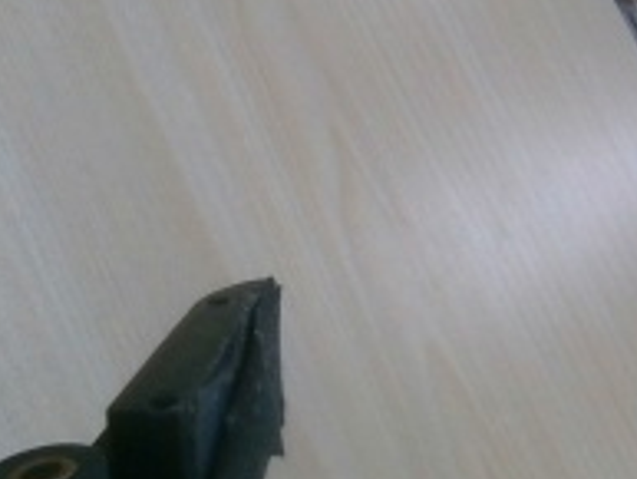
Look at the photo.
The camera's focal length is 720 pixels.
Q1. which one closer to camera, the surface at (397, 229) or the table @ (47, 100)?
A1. The table @ (47, 100).

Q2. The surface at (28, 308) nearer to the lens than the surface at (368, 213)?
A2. Yes.

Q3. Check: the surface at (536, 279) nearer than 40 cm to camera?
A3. Yes.

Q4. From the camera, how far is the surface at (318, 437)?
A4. Approximately 21.6 cm.

